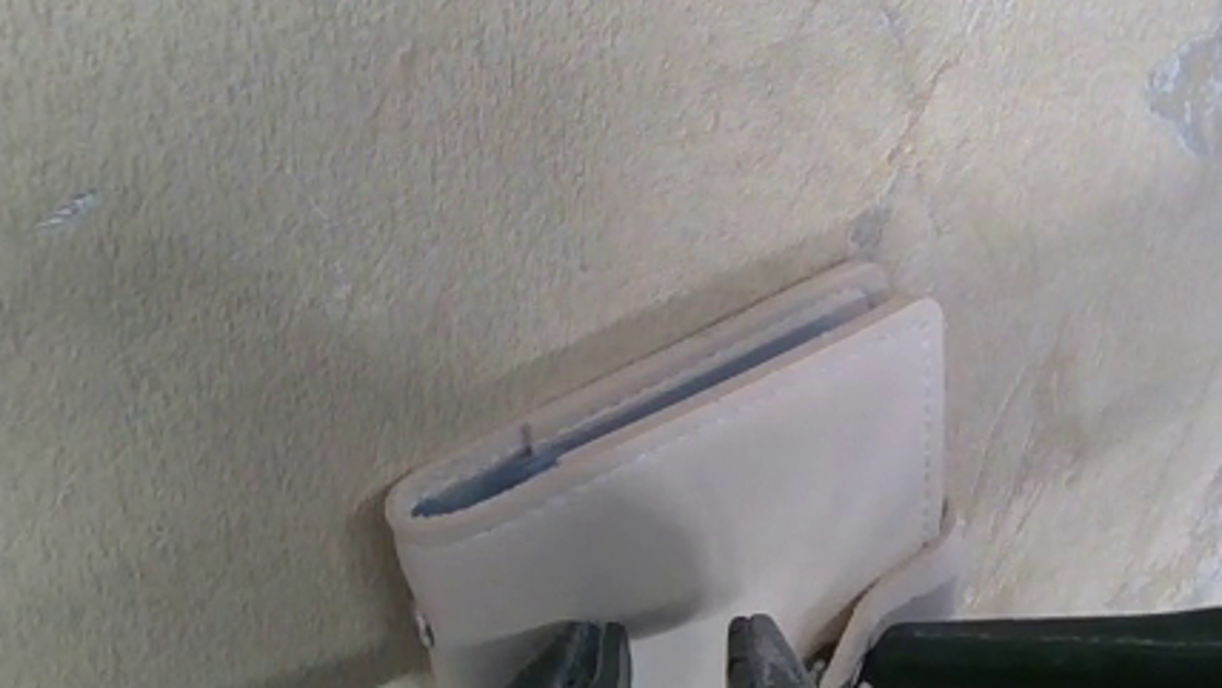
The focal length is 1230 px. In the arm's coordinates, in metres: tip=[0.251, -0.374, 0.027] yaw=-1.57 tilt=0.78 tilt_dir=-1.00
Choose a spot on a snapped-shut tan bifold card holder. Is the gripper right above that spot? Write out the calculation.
Snapped-shut tan bifold card holder: at (712, 495)
Going straight down, the gripper lands at: (638, 620)
Offset right in the image ≈ 0.011 m
Offset up in the image ≈ 0.014 m
Image right, in the arm's axes = (cos(yaw), sin(yaw)) = (cos(-1.57), sin(-1.57)) = (0.001, -1.000)
Image up, in the arm's axes = (-sin(yaw), cos(yaw)) = (1.000, 0.001)
Move = offset right × image right + offset up × image up = 0.011 × (0.001, -1.000) + 0.014 × (1.000, 0.001) = (0.014, -0.011) m
New position = tip + move = (0.251, -0.374) + (0.014, -0.011) = (0.265, -0.385) m
Distance to move = √(0.014² + (-0.011)²) = 0.018 m
Lined up (within 0.02 m)? 0.018 < 0.02, so yes
